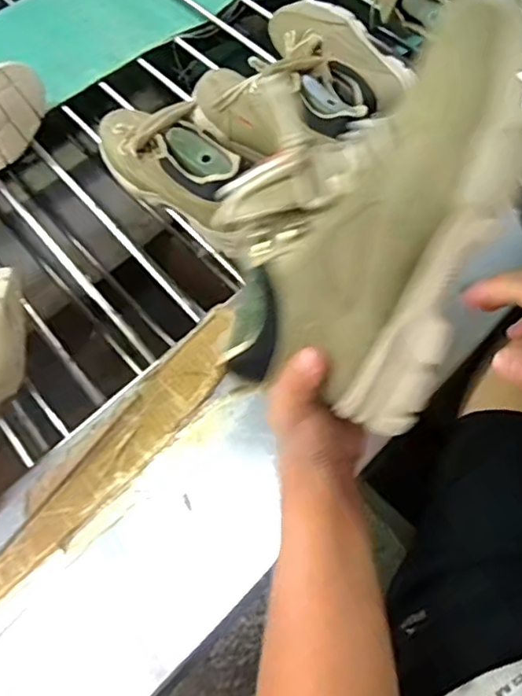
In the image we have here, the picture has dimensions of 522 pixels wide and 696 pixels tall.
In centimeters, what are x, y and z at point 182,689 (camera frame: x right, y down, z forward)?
(-12.7, 60.7, 125.1)

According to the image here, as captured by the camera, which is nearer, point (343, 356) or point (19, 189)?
point (343, 356)

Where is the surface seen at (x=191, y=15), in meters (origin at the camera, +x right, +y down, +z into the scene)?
(-0.120, -0.583, 1.000)

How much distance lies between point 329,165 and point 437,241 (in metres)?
0.078

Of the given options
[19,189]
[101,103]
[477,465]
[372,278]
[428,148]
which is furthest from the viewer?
[19,189]

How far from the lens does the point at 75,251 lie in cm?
123.7

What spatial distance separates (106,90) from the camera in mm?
959

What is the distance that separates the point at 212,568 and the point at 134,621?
7.9cm

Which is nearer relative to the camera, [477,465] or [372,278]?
[372,278]

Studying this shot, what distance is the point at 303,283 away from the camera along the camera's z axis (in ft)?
1.168

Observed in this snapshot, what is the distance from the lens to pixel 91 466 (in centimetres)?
65.6

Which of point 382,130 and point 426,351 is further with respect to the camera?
point 426,351

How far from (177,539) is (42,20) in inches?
36.97

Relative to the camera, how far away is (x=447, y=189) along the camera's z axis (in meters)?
0.317

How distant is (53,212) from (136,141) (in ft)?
2.184

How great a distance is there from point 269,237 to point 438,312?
0.377 feet

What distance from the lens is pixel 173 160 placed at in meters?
0.684

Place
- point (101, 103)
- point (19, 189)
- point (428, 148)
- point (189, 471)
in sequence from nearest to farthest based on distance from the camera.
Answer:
point (428, 148)
point (189, 471)
point (101, 103)
point (19, 189)

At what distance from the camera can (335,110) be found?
0.696m

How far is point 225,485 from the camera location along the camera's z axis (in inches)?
24.67

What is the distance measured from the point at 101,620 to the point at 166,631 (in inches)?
2.33

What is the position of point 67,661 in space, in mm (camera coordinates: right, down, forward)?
(-161, 264, 609)

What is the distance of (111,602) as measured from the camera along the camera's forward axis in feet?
2.028
